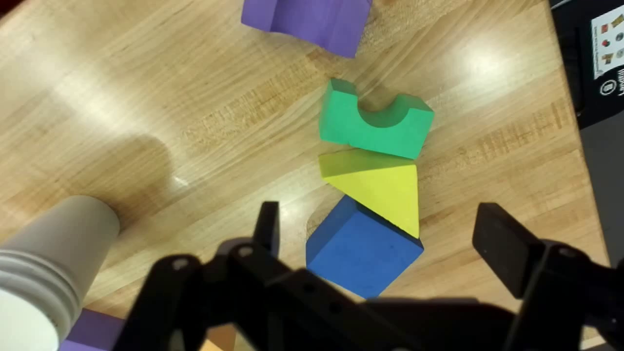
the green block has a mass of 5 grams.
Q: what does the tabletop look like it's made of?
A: light-coloured wood
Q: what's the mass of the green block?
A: the green block has a mass of 5 grams.
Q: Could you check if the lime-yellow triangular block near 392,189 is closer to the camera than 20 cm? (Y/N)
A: N.
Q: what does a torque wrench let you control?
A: it lets you control how tightly you turn a bolt or nut.
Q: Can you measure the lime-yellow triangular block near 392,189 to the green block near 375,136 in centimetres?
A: About 4.7 cm.
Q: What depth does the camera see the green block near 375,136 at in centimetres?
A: About 25.5 cm.
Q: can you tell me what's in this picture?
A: a black gripper is held over a wooden table with green, yellow, blue and purple blocks on it, plus a stack of pale cups at the left.
